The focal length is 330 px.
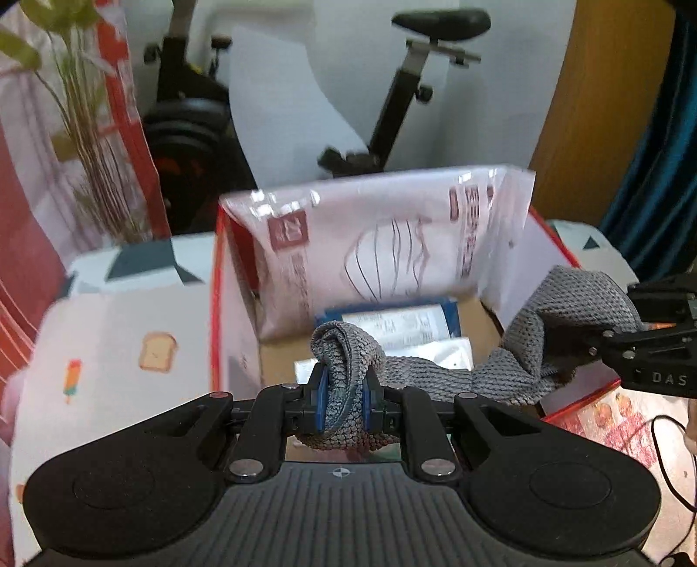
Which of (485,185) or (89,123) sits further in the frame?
(89,123)

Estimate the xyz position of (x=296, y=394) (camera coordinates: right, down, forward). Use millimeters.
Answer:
(-15, 33, 102)

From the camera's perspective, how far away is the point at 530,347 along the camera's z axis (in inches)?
6.24

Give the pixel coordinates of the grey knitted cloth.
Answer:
(436,375)

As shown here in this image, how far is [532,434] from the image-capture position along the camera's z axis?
0.216 feet

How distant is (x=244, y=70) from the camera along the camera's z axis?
606 millimetres

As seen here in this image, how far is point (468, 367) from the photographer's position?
10.28 inches

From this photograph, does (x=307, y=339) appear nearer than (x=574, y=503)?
No

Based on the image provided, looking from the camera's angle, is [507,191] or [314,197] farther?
[507,191]

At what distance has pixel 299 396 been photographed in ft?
0.336

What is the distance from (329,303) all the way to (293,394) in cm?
17.5

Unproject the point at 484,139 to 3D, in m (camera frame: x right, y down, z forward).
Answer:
(0.399, -0.436, 0.785)

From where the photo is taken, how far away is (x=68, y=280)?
0.338m

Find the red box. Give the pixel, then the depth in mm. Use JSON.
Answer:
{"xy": [562, 249], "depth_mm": 254}

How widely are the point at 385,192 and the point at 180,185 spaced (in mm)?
724

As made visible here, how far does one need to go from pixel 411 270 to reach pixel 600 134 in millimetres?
634

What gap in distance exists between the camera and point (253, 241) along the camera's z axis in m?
0.241

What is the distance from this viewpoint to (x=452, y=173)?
0.878 feet

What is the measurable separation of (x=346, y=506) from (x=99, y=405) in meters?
0.317
